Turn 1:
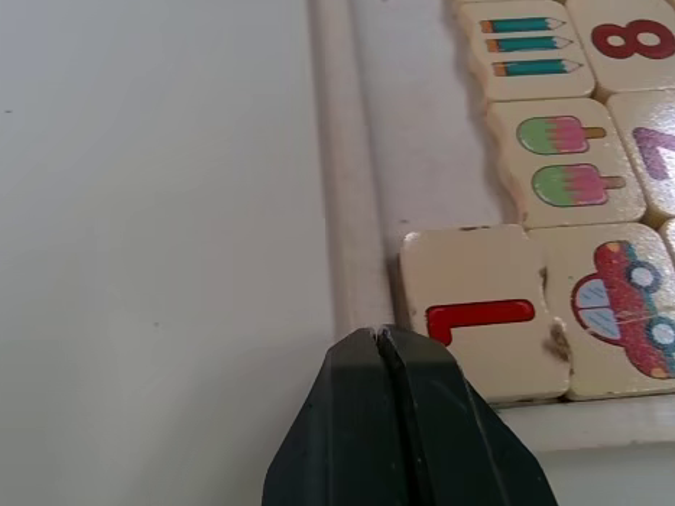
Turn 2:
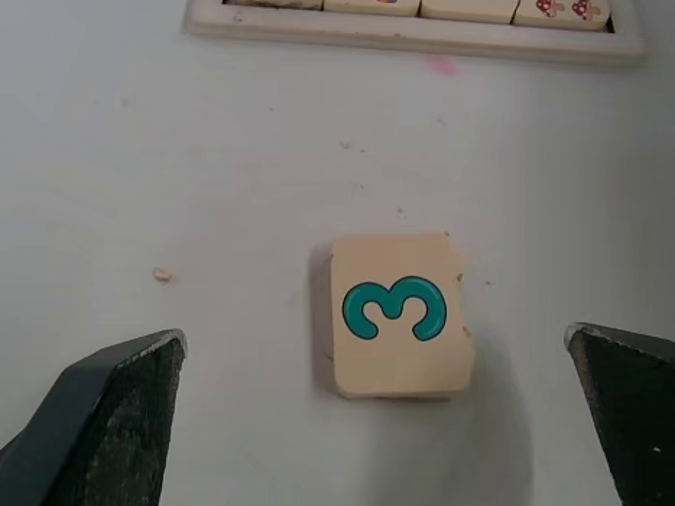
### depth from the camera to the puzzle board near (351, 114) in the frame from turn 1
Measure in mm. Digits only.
135

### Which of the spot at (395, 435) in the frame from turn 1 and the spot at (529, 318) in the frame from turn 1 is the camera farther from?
spot at (529, 318) in the frame from turn 1

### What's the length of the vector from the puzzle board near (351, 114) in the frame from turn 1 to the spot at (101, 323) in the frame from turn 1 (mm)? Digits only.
72

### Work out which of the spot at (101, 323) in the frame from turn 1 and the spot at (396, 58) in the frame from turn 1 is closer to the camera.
spot at (101, 323) in the frame from turn 1

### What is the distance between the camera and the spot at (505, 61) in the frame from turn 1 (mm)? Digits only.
141

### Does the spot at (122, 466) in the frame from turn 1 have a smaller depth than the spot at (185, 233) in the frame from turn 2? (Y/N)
Y

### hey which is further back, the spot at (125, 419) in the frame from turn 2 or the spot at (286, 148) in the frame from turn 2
spot at (286, 148) in the frame from turn 2

